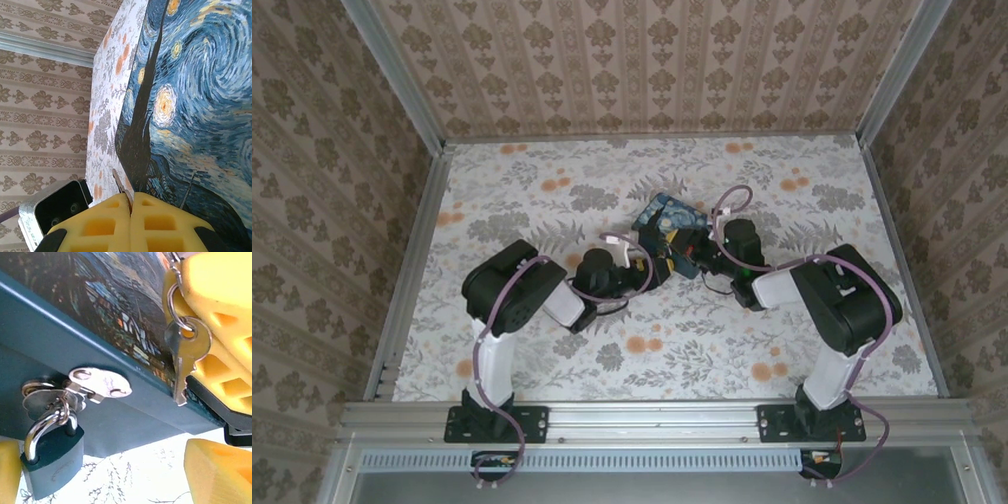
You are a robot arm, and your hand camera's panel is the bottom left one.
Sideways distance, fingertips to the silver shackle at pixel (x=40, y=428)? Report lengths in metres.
Left 0.021 meters.
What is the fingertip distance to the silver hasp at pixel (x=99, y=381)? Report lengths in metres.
About 0.030 meters.
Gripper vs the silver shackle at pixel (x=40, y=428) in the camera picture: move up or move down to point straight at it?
Up.
